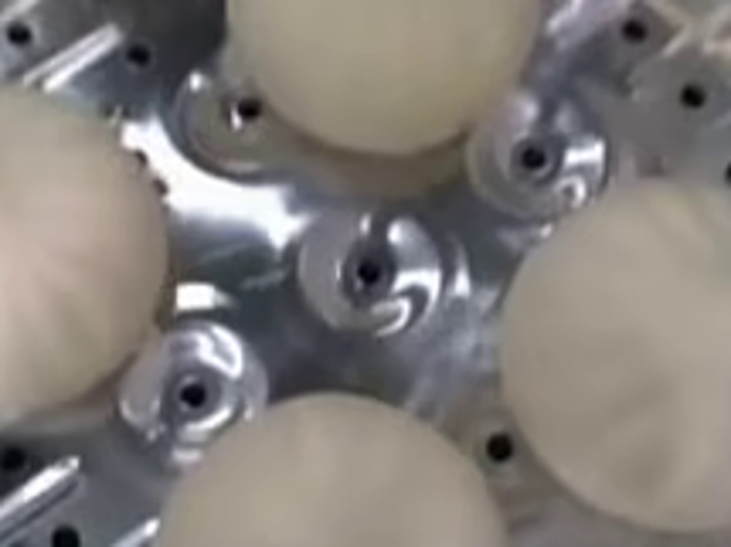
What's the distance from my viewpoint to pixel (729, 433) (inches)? 9.0 inches.
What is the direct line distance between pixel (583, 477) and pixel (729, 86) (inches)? 4.3 inches.
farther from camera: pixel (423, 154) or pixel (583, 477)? Pixel (423, 154).
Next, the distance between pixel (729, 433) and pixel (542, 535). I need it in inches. 2.1 inches.
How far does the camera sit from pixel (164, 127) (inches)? 11.1 inches.
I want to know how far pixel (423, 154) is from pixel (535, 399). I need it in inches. 2.8 inches.
